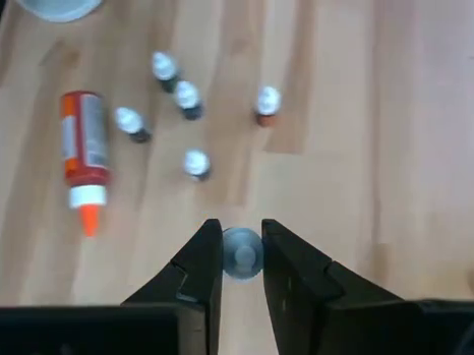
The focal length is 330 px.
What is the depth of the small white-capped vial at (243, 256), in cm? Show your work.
Actual size ≈ 1.5 cm
Opposite edges: (243, 228), (243, 280)
Size in pixels = 280 − 228 = 52 px
Distance from the camera = focal length × actual size ÷ size in pixels = 330 × 1.5 ÷ 52 = 9.5 cm
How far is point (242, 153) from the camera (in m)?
0.28
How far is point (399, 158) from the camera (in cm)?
26.6
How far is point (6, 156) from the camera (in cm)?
30.5
